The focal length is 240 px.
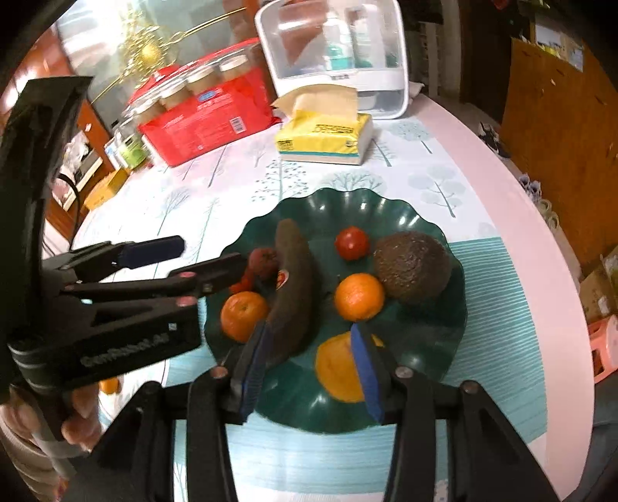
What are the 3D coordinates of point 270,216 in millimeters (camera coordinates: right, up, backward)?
(-45, 55, -259)

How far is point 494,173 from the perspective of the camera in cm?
26.2

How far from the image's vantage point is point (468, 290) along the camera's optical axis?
0.190 metres

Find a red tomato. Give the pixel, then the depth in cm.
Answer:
(351, 242), 21.0 cm

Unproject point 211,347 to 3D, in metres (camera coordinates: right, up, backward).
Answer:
(-0.087, -0.072, -0.186)

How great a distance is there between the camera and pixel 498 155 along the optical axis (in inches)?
48.82

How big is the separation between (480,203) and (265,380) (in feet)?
1.039

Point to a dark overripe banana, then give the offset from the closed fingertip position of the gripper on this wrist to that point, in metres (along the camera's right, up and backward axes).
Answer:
[293, 293], offset (-0.014, 0.015, -0.053)

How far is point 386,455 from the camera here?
0.439 ft

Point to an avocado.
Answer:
[412,266]

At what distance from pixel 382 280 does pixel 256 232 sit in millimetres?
147

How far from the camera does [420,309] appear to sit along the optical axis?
7.20 inches

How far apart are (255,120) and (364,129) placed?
257mm

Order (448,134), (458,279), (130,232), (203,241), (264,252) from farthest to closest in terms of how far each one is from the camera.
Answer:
1. (130,232)
2. (448,134)
3. (203,241)
4. (264,252)
5. (458,279)

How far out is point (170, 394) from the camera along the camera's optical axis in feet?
0.213

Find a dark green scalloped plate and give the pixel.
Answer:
[347, 204]

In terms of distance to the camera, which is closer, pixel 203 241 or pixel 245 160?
pixel 203 241

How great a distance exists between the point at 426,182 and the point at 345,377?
0.264m

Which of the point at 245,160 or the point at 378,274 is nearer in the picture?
the point at 378,274

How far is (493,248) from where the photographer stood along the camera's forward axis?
20.5 centimetres

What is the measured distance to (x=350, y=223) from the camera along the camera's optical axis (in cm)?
24.9

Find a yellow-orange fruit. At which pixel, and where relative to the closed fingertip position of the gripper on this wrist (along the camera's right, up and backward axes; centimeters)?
(337,370), offset (1.5, -2.9, -0.6)
